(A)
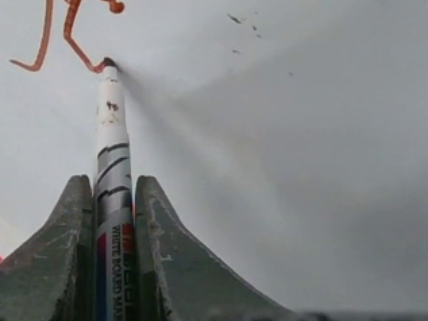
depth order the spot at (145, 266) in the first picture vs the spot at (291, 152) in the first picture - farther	the spot at (291, 152) in the first picture
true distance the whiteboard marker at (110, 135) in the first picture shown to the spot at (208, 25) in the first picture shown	1.6 in
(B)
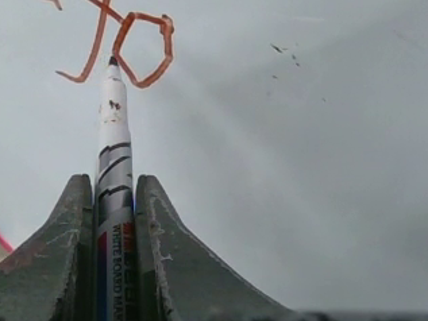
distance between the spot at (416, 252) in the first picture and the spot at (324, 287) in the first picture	1.5 in
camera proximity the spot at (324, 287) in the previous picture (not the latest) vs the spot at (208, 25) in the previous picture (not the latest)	the spot at (208, 25) in the previous picture (not the latest)
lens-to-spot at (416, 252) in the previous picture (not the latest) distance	6.4 in
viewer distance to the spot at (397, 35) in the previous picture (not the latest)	5.1 in
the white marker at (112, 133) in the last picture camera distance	6.0 in
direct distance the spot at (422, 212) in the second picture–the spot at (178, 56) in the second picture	3.5 in
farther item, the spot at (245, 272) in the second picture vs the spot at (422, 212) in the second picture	the spot at (245, 272) in the second picture
